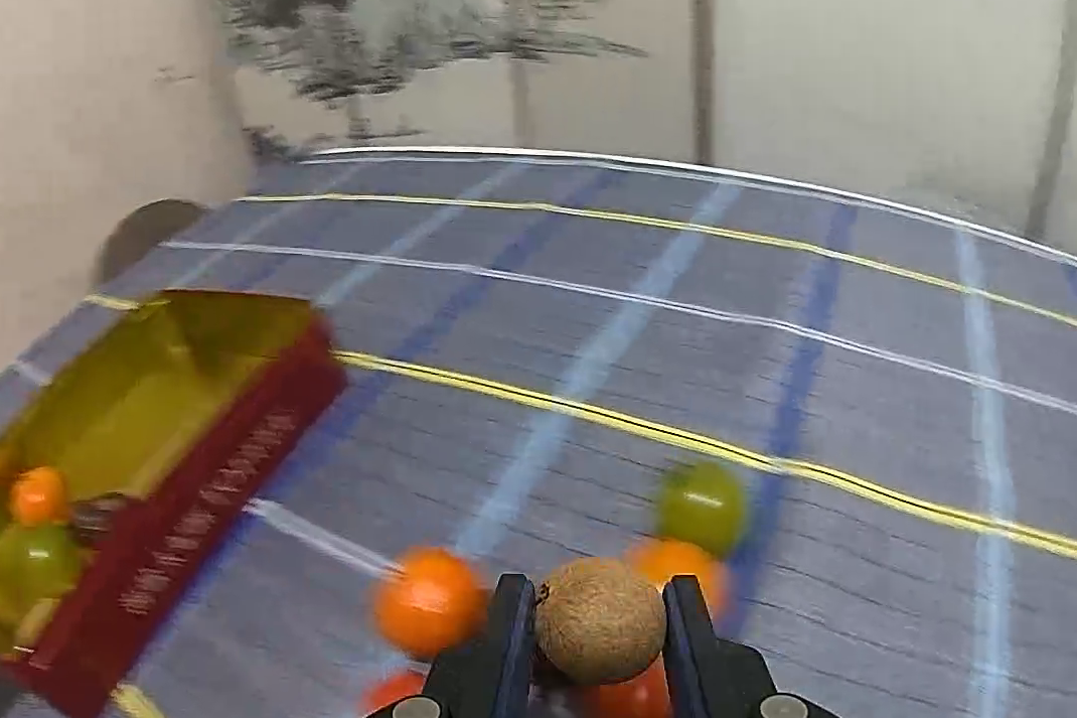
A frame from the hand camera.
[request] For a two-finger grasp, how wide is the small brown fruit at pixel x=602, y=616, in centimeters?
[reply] roughly 2.3 cm
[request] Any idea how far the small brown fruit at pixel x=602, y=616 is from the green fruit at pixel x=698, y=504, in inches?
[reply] roughly 4.5 in
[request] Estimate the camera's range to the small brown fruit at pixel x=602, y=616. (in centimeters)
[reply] roughly 10.1 cm
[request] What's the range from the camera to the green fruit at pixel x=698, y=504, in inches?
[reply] roughly 8.2 in
